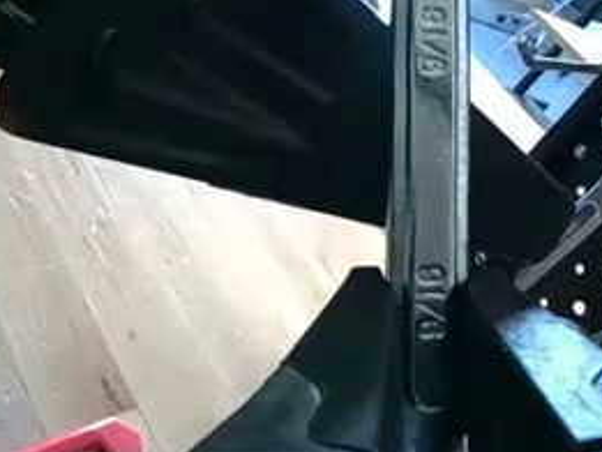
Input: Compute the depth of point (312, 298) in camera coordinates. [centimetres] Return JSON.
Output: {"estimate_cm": 46.9}
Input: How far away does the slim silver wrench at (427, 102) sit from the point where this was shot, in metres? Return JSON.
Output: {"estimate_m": 0.100}
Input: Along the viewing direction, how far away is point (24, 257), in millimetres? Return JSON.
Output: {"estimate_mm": 365}
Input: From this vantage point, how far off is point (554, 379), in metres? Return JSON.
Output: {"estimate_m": 0.070}
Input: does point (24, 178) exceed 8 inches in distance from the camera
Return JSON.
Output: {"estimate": true}
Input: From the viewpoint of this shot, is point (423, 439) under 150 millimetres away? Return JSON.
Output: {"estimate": true}
